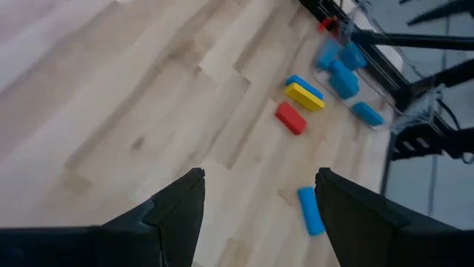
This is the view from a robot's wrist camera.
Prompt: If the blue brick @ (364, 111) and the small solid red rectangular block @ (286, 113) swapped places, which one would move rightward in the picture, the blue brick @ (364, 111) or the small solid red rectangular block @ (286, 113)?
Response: The small solid red rectangular block.

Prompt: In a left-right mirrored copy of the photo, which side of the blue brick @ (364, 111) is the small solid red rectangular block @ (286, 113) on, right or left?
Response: Right.

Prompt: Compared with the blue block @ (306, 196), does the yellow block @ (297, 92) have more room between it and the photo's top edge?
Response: No.

